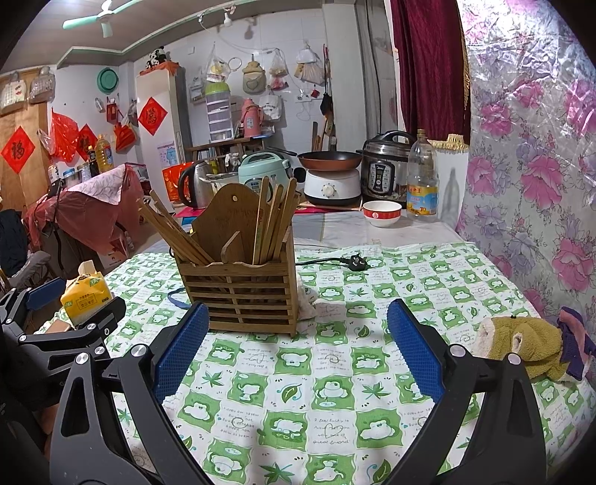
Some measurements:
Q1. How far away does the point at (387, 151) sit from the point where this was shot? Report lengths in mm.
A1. 770 mm.

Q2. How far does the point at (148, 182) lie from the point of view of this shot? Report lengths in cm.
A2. 235.0 cm.

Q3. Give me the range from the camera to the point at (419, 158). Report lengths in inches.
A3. 24.2 in.

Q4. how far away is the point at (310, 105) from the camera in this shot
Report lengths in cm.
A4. 207.8 cm.

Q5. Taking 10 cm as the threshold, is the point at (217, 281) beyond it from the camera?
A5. Yes.

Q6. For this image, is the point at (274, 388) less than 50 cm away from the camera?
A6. Yes.

